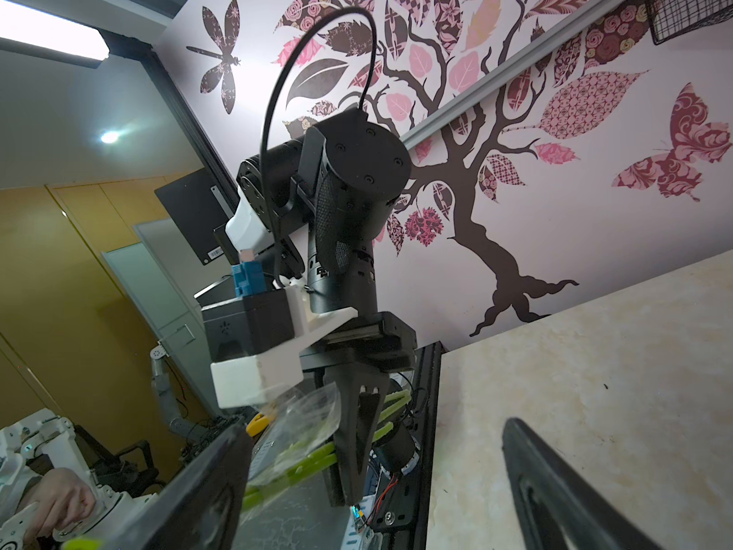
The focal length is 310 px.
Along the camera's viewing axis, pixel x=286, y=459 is 6.4 inches out.
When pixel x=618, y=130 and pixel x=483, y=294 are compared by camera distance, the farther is pixel x=483, y=294.
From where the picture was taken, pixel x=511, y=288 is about 27.8 inches away.
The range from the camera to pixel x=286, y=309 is 6.2 inches.
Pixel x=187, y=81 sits 29.9 inches from the camera.
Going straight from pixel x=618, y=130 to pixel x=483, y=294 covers 15.4 inches.
